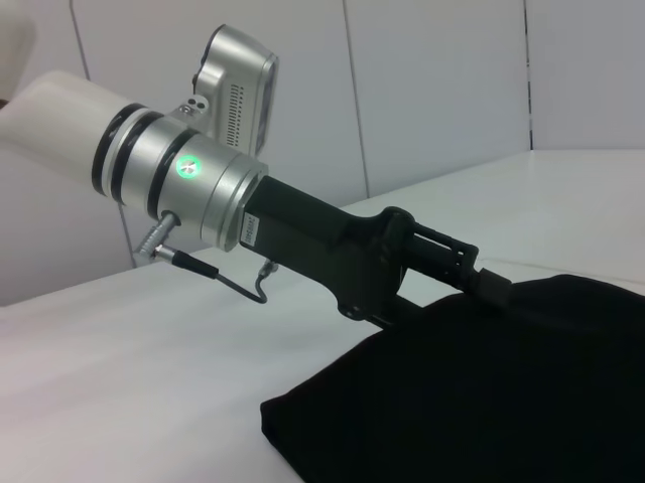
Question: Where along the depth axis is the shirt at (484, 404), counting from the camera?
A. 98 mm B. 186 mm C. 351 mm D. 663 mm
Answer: C.

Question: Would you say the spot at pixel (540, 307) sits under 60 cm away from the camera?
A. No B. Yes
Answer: B.

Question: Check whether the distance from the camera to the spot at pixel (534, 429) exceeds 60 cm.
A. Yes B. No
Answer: B.

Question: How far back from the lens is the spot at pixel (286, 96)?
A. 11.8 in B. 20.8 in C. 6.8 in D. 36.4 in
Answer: D.

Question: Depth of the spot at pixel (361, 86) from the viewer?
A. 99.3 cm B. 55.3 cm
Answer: A.

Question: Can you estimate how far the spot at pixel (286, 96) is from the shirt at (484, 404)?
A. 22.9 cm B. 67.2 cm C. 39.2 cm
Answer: B.

